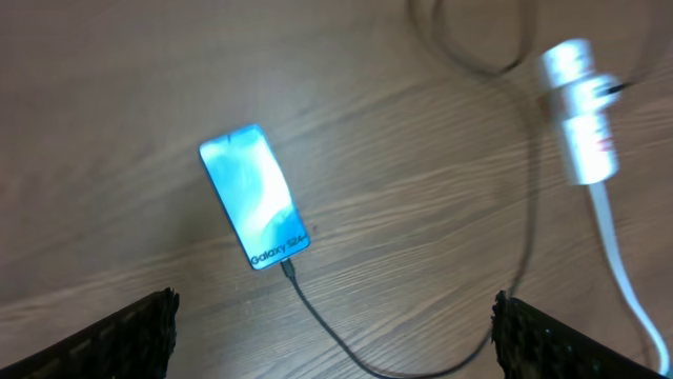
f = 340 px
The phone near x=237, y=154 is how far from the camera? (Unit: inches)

approx. 15 inches

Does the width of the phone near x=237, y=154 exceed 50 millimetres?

yes

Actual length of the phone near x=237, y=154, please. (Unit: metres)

approx. 0.16 metres

